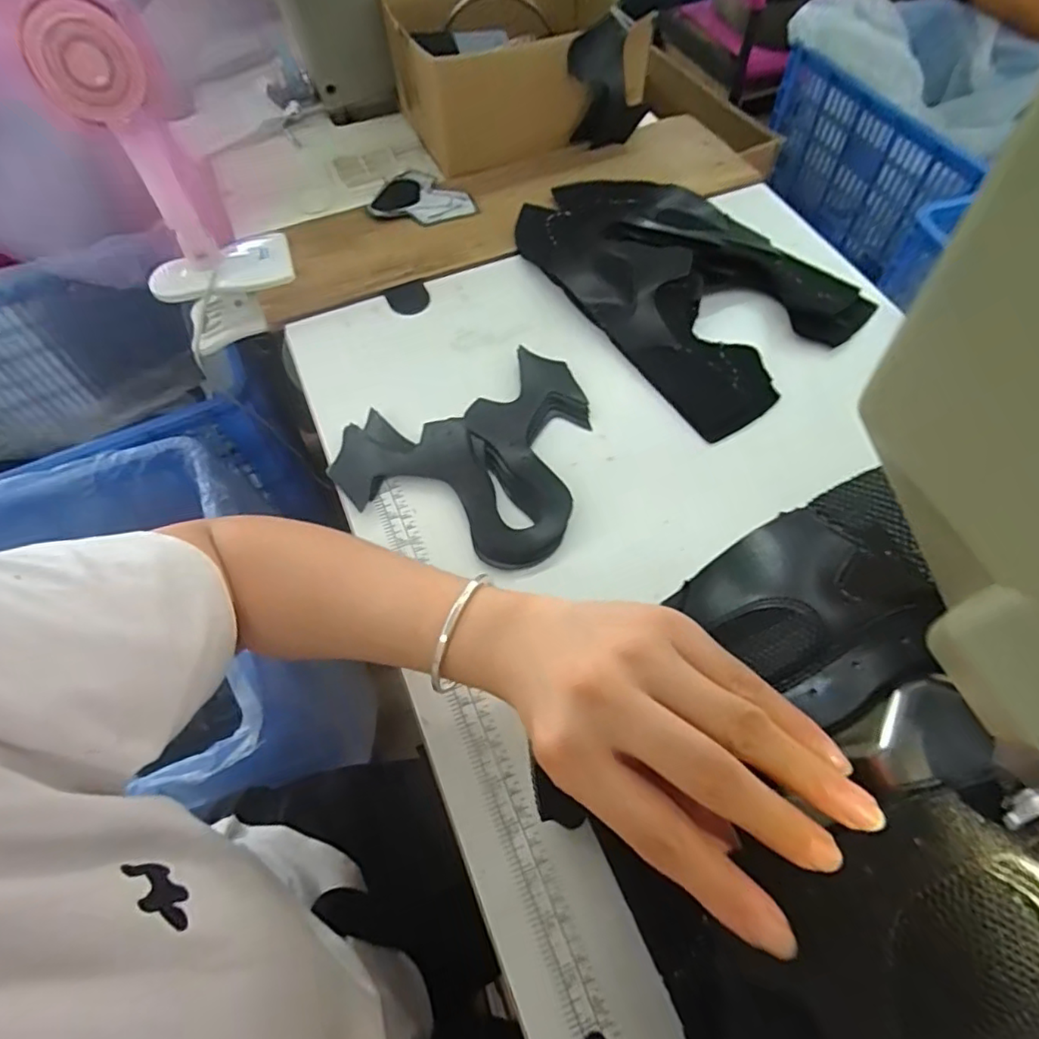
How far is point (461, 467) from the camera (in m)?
0.49
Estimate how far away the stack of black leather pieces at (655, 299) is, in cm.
58.3
